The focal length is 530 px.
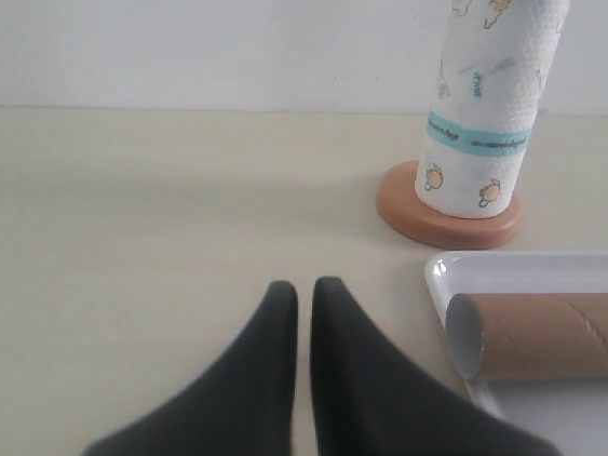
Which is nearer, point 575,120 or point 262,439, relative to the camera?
point 262,439

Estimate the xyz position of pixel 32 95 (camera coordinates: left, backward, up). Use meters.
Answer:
(0.331, -0.648, 0.162)

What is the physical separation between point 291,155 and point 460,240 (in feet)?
0.723

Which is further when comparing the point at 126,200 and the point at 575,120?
the point at 575,120

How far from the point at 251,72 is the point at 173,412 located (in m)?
0.618

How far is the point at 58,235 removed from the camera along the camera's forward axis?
447 mm

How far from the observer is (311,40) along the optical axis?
62.3 cm

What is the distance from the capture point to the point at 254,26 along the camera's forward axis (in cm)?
61.0

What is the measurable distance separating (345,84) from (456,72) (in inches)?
11.59

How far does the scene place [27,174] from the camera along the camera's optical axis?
20.75 inches

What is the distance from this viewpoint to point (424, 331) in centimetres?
37.2

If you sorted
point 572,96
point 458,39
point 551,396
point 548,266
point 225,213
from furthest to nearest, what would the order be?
point 572,96 > point 225,213 > point 548,266 > point 458,39 > point 551,396

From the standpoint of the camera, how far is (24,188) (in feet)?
1.660

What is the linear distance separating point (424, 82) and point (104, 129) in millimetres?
394

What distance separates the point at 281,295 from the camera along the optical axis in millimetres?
109

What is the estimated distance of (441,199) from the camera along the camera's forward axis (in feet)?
1.477

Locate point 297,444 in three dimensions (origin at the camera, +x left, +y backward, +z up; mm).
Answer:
(4, -302, -119)

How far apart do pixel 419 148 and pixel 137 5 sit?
357 millimetres

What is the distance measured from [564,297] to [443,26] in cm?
40.7

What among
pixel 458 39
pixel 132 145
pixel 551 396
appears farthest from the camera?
pixel 132 145

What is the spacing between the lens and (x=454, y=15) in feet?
1.196

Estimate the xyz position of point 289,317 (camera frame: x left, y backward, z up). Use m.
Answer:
(0.003, -0.099, -0.016)

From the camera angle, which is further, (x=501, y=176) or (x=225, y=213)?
(x=225, y=213)
